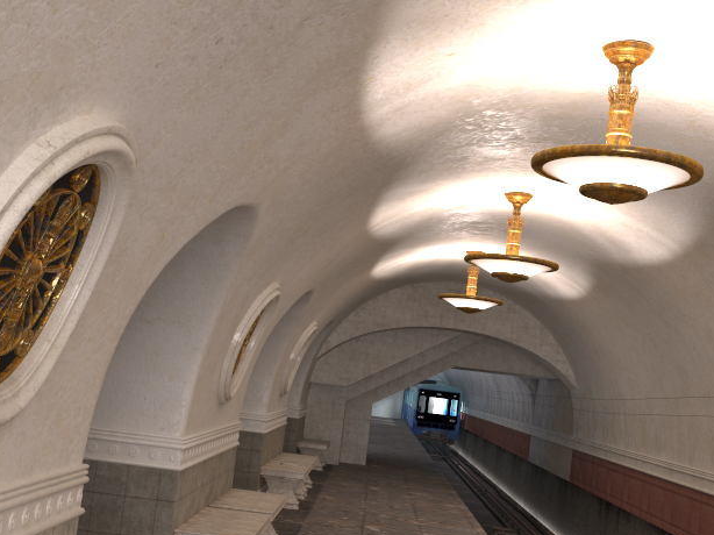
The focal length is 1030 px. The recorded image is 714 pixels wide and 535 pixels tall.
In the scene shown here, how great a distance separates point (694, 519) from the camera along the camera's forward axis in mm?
12809

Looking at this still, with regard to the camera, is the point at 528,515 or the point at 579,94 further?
the point at 528,515

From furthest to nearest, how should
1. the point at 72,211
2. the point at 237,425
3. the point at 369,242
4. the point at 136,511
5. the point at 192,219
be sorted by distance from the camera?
the point at 369,242 → the point at 237,425 → the point at 136,511 → the point at 192,219 → the point at 72,211

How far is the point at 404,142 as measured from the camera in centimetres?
789

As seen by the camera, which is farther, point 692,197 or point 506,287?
point 506,287

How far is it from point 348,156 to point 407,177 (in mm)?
2002

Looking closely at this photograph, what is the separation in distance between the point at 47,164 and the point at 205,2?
0.83 metres

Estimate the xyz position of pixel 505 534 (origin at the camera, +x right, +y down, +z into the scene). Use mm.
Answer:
(2917, 5251, 20090)

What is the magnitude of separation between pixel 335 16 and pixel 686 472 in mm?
10354

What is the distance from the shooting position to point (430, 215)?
1216cm

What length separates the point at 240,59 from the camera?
171 inches

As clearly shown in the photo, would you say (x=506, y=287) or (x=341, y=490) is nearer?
(x=341, y=490)

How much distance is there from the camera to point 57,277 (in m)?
4.00

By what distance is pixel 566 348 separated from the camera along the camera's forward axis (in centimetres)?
1983

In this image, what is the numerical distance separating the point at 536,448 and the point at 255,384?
13406mm

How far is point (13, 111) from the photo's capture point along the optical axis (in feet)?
9.89

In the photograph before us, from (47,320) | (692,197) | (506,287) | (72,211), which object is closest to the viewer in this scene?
(72,211)

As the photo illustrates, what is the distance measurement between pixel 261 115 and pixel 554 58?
7.38 ft

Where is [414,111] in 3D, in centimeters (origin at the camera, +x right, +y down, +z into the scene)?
(39, -106, 707)

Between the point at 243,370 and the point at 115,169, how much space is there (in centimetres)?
639

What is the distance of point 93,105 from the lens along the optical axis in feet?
11.4

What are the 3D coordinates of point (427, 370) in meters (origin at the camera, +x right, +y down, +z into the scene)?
(1.56, 2.29, 22.86)

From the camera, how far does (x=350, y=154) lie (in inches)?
291
